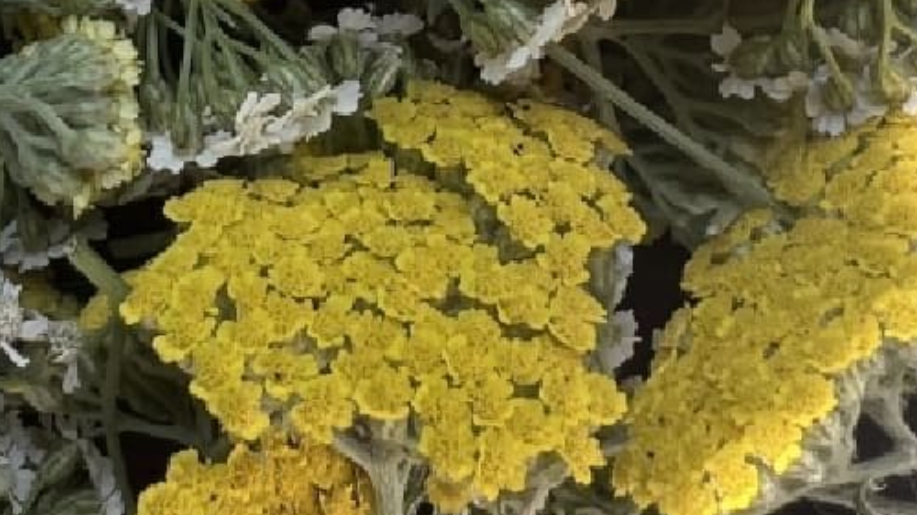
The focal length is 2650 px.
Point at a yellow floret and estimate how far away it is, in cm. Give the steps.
Position in the image: (406, 290)
Opposite edges: (123, 312), (640, 233)
Apparent span = √((640 − 123)² + (312 − 233)²) = 523 px
Actual span ≈ 3.5 cm
Depth = focal length × actual span / apparent span = 2650 × 3.5 / 523 = 17.7 cm
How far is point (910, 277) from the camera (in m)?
0.17
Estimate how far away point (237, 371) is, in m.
0.17
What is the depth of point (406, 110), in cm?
18.7
